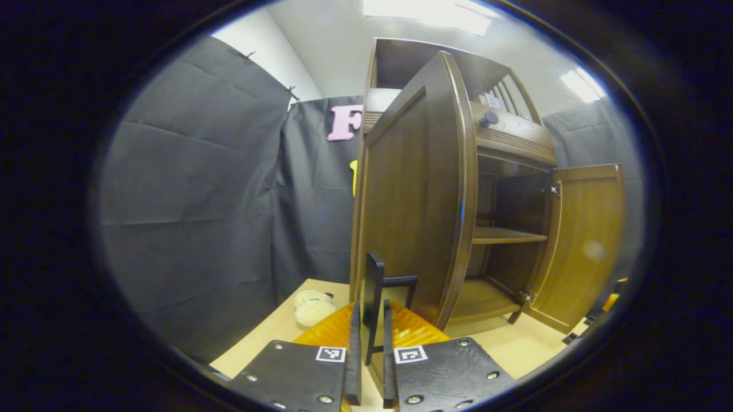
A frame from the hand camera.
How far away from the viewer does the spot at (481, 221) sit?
0.617 m
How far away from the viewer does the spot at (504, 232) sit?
0.425 m
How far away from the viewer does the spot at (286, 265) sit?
1.056 m
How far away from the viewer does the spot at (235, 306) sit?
0.620 m
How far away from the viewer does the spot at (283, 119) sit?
1.077 m
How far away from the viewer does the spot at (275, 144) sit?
1.046 m
